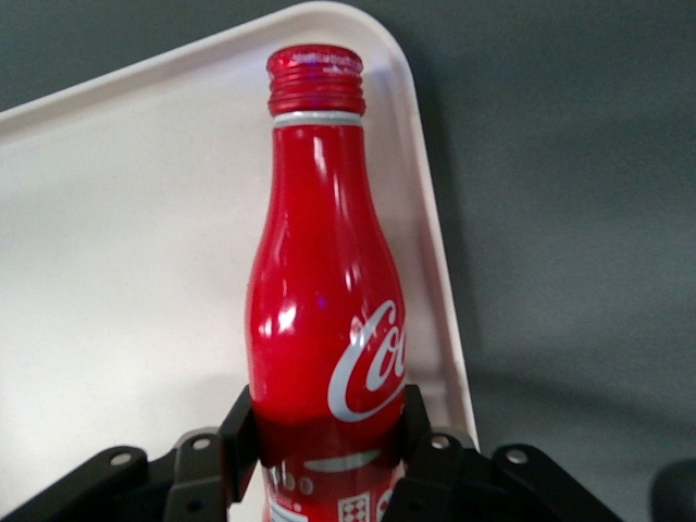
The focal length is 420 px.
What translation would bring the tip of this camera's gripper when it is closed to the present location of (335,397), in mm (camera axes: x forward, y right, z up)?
(-43, 5, 17)

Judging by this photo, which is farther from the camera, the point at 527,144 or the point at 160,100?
the point at 160,100

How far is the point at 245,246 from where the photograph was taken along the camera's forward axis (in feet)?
0.569

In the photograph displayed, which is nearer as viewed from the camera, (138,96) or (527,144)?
(527,144)

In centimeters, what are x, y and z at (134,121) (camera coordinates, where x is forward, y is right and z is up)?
(17.6, -9.3, 6.0)

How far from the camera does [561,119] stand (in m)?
0.140

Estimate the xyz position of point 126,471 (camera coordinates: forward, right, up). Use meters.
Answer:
(0.098, -0.053, -0.049)

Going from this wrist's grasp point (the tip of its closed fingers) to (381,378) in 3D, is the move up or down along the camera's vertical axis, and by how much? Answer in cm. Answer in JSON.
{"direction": "up", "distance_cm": 2.1}

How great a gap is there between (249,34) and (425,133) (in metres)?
0.075

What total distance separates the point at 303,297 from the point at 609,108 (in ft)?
0.383

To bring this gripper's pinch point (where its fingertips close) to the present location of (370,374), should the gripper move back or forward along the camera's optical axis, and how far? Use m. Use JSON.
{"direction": "back", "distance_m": 0.042}

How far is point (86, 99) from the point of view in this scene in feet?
0.586

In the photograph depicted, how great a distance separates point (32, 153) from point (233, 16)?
0.382 ft

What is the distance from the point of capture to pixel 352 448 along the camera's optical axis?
0.117 m

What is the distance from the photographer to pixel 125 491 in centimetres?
9.6

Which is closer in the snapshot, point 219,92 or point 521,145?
point 521,145

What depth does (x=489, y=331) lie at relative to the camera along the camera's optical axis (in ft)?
0.519

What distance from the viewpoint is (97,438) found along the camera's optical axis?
21.2 centimetres

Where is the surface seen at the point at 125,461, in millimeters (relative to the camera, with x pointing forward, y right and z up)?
(100, -55, -48)

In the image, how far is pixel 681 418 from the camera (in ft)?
0.482

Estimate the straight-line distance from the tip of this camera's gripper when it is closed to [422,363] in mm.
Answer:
40

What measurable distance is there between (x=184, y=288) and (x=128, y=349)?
0.046 m

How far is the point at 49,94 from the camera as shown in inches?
7.36

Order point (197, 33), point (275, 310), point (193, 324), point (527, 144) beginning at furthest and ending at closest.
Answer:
1. point (193, 324)
2. point (197, 33)
3. point (527, 144)
4. point (275, 310)

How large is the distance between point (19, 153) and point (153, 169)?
74mm

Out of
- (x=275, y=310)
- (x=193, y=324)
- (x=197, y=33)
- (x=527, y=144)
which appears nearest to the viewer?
(x=275, y=310)

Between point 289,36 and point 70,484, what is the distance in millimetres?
152
